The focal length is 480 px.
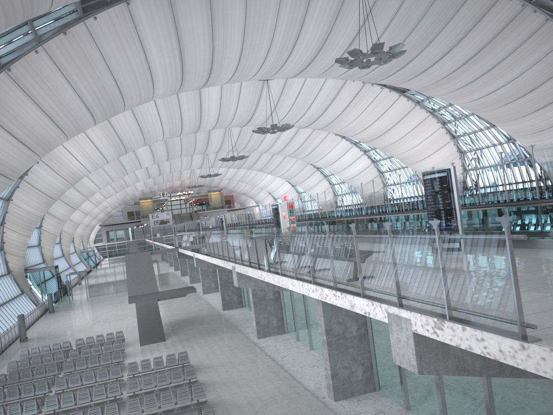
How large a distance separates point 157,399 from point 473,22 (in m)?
30.3

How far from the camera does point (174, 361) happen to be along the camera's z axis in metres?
21.3

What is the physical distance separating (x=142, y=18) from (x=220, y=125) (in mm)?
26937

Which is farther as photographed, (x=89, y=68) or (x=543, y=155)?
(x=89, y=68)

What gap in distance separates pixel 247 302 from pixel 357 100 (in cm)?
2674

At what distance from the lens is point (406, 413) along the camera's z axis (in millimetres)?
14431

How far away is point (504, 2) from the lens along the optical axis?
3142 centimetres

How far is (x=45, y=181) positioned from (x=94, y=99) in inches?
730

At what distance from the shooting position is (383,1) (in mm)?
29874

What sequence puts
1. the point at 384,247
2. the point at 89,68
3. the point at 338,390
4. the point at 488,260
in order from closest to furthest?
the point at 488,260 < the point at 384,247 < the point at 338,390 < the point at 89,68

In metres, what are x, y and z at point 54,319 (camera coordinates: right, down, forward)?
(-18.82, 9.52, 40.67)

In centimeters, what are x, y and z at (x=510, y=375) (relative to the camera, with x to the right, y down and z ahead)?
(296, 213, 608)

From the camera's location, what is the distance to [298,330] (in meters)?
23.9

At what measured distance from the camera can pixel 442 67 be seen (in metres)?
36.7

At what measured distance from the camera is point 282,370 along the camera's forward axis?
19.5 metres

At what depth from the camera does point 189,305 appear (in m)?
39.1

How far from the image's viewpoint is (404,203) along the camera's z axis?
55.3ft

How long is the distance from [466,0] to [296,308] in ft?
74.0

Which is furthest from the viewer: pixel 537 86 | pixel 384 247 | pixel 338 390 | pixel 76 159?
pixel 76 159

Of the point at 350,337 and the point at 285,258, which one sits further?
the point at 350,337

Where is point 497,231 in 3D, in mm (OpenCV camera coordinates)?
(1926, 205, 4170)

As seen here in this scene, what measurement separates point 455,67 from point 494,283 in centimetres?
3611

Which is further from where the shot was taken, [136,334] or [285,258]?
[136,334]
